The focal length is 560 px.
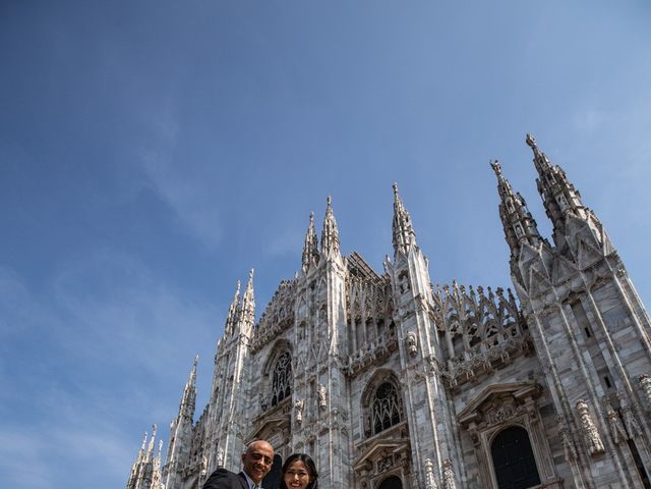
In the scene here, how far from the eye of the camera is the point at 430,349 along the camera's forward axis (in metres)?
18.2

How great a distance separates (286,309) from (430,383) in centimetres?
1283

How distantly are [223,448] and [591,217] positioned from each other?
17512 millimetres

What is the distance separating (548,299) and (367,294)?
9595 mm

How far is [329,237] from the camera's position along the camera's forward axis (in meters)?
27.9

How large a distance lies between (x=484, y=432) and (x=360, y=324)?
27.7 feet

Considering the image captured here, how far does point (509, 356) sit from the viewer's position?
16625 mm

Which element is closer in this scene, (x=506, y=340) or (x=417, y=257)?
(x=506, y=340)

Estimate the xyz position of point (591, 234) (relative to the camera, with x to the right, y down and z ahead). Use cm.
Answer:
(759, -28, 1590)

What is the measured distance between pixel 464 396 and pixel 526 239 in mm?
5392

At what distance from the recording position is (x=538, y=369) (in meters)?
15.9

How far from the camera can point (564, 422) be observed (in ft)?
44.5

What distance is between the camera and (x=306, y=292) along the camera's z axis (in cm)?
2636

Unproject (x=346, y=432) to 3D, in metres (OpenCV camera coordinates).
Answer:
(0.74, 6.65, 19.75)

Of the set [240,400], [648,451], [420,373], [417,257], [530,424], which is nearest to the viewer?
[648,451]

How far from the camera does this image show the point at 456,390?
1750cm

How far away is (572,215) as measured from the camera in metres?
17.0

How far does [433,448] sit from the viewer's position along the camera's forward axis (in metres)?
15.9

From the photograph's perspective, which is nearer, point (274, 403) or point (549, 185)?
point (549, 185)

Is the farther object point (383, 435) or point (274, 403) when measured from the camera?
point (274, 403)

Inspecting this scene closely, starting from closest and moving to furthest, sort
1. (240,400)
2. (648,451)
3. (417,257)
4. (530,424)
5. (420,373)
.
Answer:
(648,451), (530,424), (420,373), (417,257), (240,400)

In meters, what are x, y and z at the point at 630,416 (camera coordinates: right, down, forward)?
(6.81, 3.83, 12.45)

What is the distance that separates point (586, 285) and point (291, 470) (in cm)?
1266
